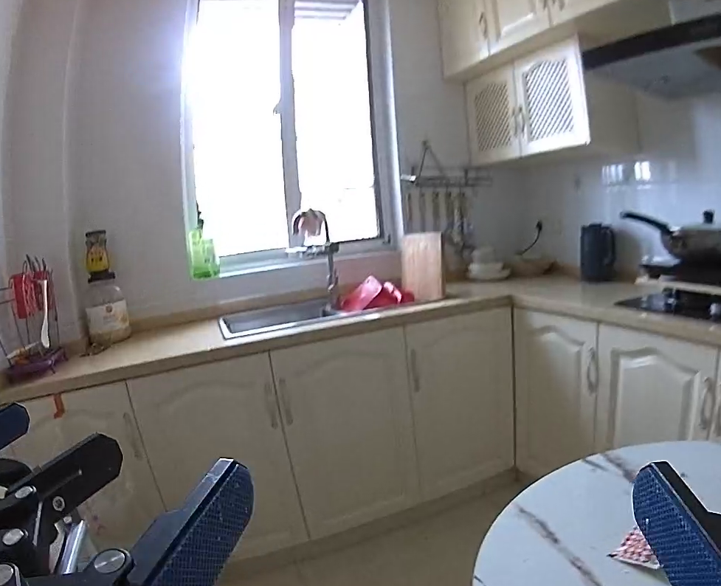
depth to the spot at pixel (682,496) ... 0.07 metres
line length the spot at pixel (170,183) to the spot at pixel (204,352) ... 0.80 metres
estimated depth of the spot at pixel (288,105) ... 1.87 metres
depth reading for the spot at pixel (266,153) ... 1.87 metres
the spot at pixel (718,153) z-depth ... 1.16 metres
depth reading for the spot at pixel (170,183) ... 1.63 metres
